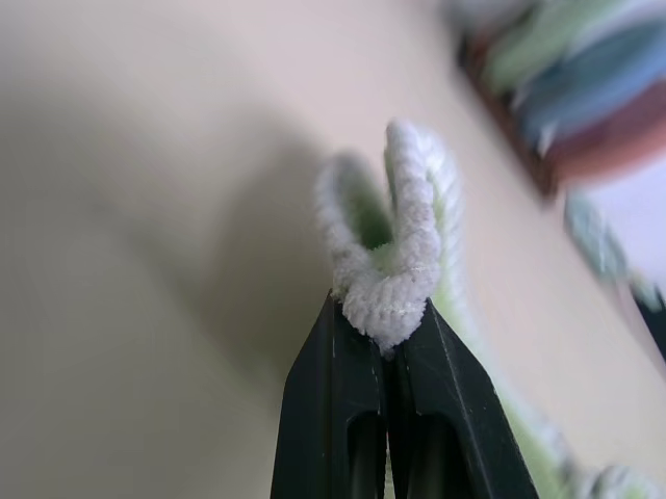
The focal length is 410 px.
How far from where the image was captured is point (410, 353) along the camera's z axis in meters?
0.065

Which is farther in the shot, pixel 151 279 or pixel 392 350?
pixel 151 279

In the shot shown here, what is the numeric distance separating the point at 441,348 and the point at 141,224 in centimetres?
8.7

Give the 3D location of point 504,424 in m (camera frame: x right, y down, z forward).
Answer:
(0.025, 0.026, 0.060)

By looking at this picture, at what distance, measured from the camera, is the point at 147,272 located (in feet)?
0.351

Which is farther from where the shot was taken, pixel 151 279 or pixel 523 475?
pixel 151 279

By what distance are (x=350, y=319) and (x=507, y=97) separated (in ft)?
1.664

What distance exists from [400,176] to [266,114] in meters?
0.110

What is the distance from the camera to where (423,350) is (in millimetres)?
65

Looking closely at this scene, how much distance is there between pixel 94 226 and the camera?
0.338ft

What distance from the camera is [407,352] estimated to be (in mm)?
65

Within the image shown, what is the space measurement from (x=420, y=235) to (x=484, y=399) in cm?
2.9

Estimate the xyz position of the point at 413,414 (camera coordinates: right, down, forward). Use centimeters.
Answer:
(1.2, 2.4, 6.0)

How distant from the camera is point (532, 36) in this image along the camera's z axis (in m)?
0.424

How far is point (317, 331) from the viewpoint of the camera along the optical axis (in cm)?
6.9

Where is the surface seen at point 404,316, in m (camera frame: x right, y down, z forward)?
(0.012, 0.011, 0.066)

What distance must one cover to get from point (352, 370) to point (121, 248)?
7.4 cm

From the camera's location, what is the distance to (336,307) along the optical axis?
7.3 centimetres

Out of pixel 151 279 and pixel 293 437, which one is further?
pixel 151 279

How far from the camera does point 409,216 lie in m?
0.078
